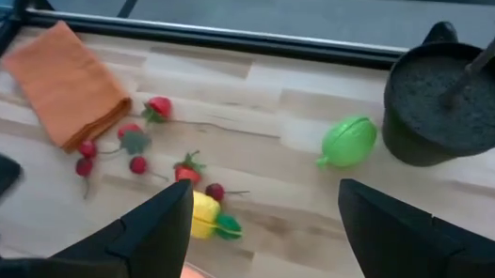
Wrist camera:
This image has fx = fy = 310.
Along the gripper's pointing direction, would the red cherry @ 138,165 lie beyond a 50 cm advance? No.
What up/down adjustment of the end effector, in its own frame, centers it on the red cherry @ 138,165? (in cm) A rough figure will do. 11 down
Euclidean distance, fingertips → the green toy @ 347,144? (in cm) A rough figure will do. 25
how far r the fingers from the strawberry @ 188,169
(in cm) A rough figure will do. 27
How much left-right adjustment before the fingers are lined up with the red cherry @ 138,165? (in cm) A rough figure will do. 15 to the left
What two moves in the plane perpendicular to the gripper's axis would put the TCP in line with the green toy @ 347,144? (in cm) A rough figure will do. 10 to the right / 7 down
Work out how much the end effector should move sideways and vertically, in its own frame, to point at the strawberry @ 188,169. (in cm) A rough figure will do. 8 to the left / 11 down
